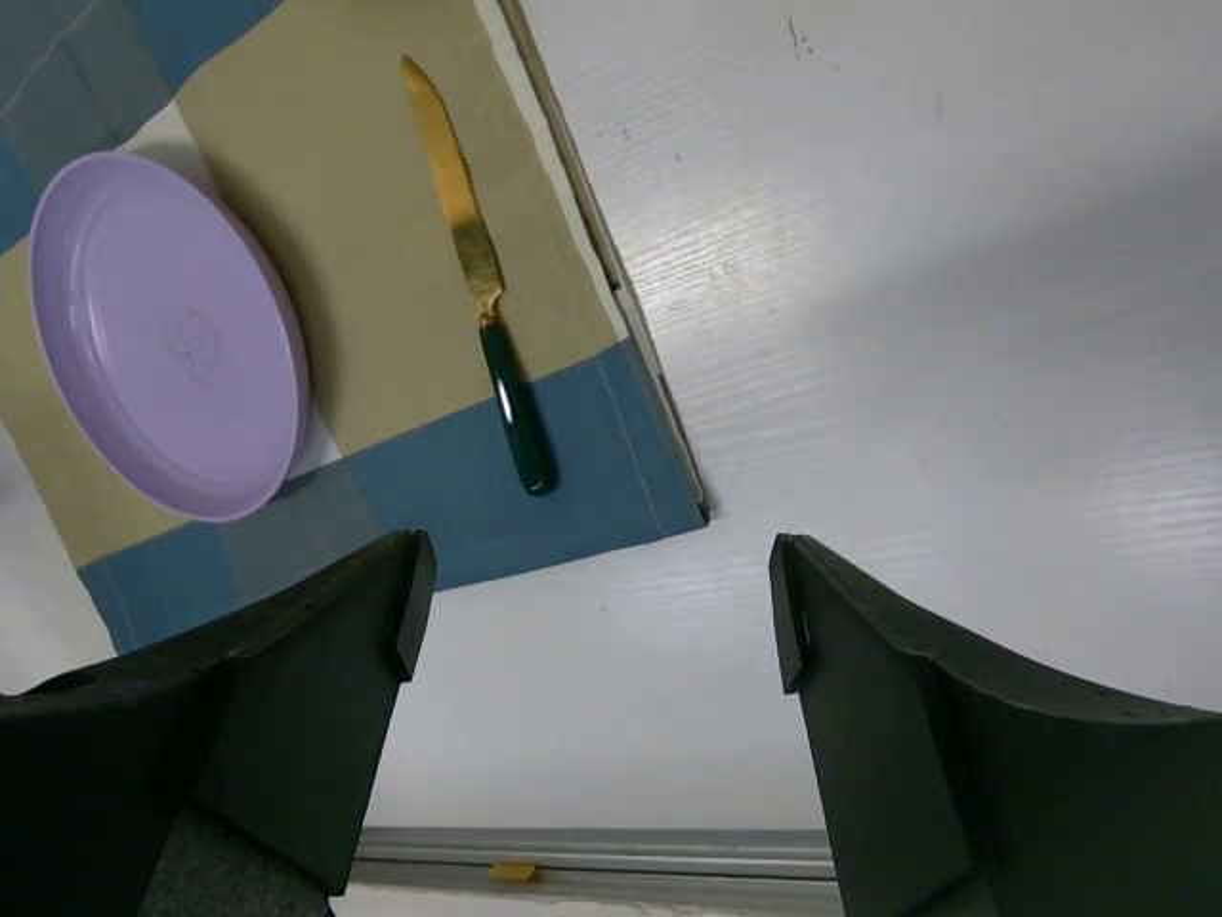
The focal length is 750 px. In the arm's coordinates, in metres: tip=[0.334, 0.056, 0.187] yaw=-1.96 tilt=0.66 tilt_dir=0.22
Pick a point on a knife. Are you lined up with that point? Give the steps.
Knife: pixel (487, 306)
Where the gripper would land if lowered straight down: (793, 369)
Gap right in the image: about -0.136 m
Gap up in the image: about 0.017 m
Image right, in the arm's axes = (cos(yaw), sin(yaw)) = (cos(-1.96), sin(-1.96)) = (-0.379, -0.925)
Image up, in the arm's axes = (-sin(yaw), cos(yaw)) = (0.925, -0.379)
Move = gap right * image right + gap up * image up = -0.136 * (-0.379, -0.925) + 0.017 * (0.925, -0.379) = (0.067, 0.119) m
Goal = tip + move = (0.334, 0.056) + (0.067, 0.119) = (0.401, 0.175) m
Distance to move = sqrt(0.067^2 + 0.119^2) = 0.137 m
Lined up (within 0.02 m)? 0.137 >= 0.02, so no
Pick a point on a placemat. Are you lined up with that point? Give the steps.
Placemat: pixel (344, 190)
Where the gripper would land if lowered straight down: (793, 369)
Gap right in the image: about -0.211 m
Gap up in the image: about 0.067 m
Image right, in the arm's axes = (cos(yaw), sin(yaw)) = (cos(-1.96), sin(-1.96)) = (-0.379, -0.925)
Image up, in the arm's axes = (-sin(yaw), cos(yaw)) = (0.925, -0.379)
Move = gap right * image right + gap up * image up = -0.211 * (-0.379, -0.925) + 0.067 * (0.925, -0.379) = (0.142, 0.170) m
Goal = tip + move = (0.334, 0.056) + (0.142, 0.170) = (0.476, 0.226) m
Distance to move = sqrt(0.142^2 + 0.170^2) = 0.222 m
Lined up (within 0.02 m)? 0.222 >= 0.02, so no
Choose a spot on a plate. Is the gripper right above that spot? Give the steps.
Plate: pixel (168, 337)
Where the gripper would land if lowered straight down: (793, 369)
Gap right in the image: about -0.350 m
Gap up in the image: about -0.012 m (measured parallel to the ground, though from here the point appears above the landing spot)
Image right, in the arm's axes = (cos(yaw), sin(yaw)) = (cos(-1.96), sin(-1.96)) = (-0.379, -0.925)
Image up, in the arm's axes = (-sin(yaw), cos(yaw)) = (0.925, -0.379)
Move = gap right * image right + gap up * image up = -0.350 * (-0.379, -0.925) + (-0.012) * (0.925, -0.379) = (0.122, 0.328) m
Goal = tip + move = (0.334, 0.056) + (0.122, 0.328) = (0.456, 0.384) m
Distance to move = sqrt(0.122^2 + 0.328^2) = 0.350 m
Lined up (within 0.02 m)? 0.350 >= 0.02, so no
